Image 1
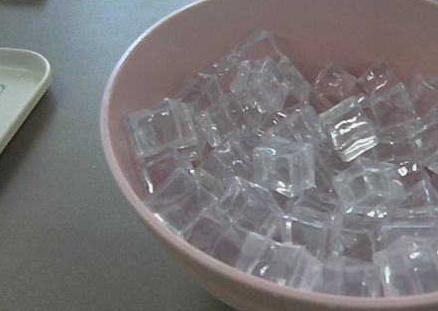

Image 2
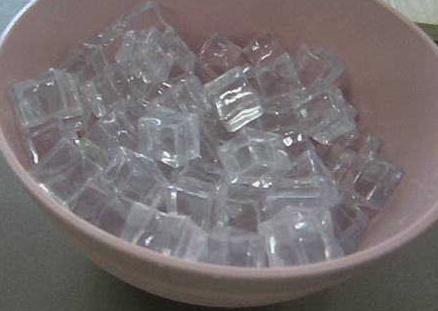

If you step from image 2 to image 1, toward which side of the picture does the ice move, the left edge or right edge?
right edge
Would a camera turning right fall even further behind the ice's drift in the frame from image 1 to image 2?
yes
